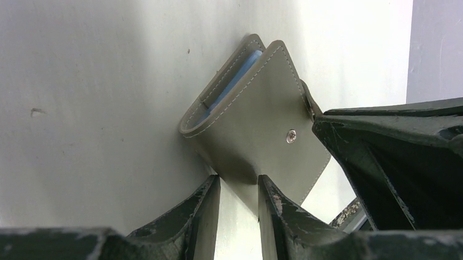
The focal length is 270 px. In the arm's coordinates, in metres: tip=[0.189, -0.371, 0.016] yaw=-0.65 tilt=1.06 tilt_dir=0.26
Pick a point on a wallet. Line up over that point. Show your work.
Wallet: at (246, 125)
Going straight down, the gripper lands at: (237, 180)
Error right in the image: about -0.002 m
Error up in the image: about 0.031 m
Image right, in the arm's axes = (cos(yaw), sin(yaw)) = (cos(-0.65), sin(-0.65)) = (0.796, -0.605)
Image up, in the arm's axes = (-sin(yaw), cos(yaw)) = (0.605, 0.796)
Move = error right * image right + error up * image up = -0.002 * (0.796, -0.605) + 0.031 * (0.605, 0.796) = (0.017, 0.026) m
Target = tip + move = (0.189, -0.371) + (0.017, 0.026) = (0.206, -0.345) m
Distance to move = sqrt(0.017^2 + 0.026^2) = 0.031 m
Lined up already (within 0.02 m)? 0.031 >= 0.02, so no
